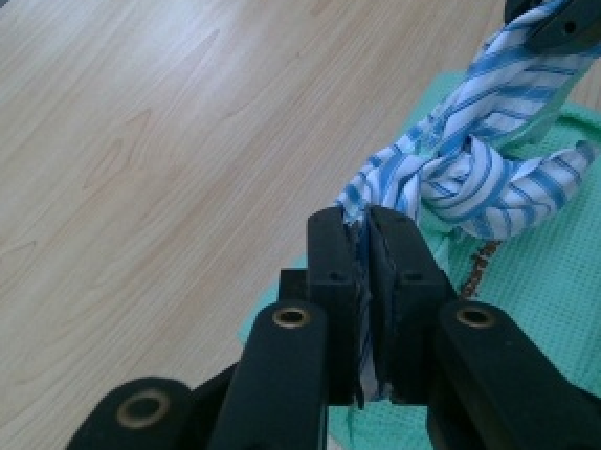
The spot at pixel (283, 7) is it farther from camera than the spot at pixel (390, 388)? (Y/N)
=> Y
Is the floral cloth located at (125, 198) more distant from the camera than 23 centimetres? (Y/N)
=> not in frame
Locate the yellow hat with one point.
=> yellow hat not visible
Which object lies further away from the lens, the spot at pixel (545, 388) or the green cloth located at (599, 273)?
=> the green cloth located at (599, 273)
